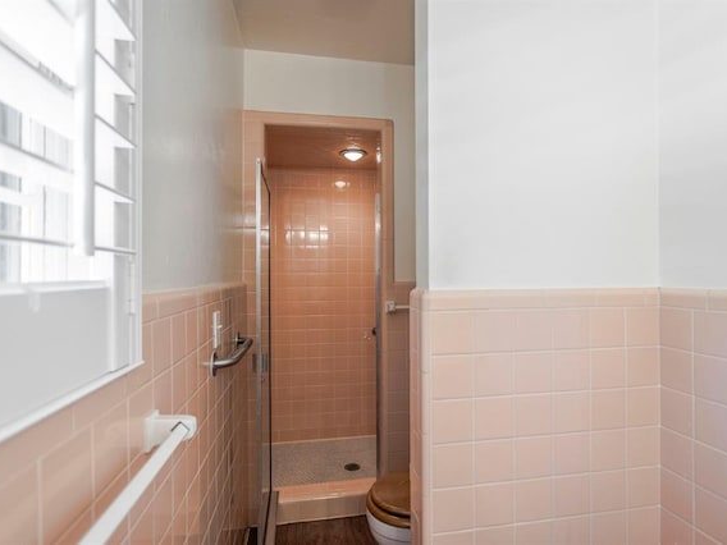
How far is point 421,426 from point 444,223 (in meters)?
0.50

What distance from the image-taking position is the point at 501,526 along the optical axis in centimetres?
91

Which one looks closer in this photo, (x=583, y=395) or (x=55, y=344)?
(x=55, y=344)

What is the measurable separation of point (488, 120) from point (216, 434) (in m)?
1.23

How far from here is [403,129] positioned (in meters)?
2.16

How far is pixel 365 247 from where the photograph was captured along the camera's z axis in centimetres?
316

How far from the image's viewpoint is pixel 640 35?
3.25 feet

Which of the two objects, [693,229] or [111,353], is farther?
[693,229]

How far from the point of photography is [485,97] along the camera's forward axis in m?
0.94

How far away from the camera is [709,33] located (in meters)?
0.85

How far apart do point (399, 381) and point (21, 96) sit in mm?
2022

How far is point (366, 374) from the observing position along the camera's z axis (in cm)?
308

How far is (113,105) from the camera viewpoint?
0.53 metres

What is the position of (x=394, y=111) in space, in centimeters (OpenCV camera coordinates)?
(18, -91, 215)

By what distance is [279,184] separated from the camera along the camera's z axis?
306 cm

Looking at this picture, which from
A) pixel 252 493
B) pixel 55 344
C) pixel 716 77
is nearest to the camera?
pixel 55 344

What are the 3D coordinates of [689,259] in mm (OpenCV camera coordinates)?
(800, -33, 906)

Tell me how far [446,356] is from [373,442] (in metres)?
2.34

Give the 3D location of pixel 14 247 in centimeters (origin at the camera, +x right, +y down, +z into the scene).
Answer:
(-32, -2, 37)

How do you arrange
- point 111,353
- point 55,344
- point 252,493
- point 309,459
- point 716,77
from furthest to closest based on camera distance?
point 309,459 → point 252,493 → point 716,77 → point 111,353 → point 55,344

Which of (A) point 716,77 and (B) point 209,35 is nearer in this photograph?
(A) point 716,77

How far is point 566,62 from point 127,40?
0.98m

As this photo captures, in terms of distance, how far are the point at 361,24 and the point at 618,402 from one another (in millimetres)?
1846
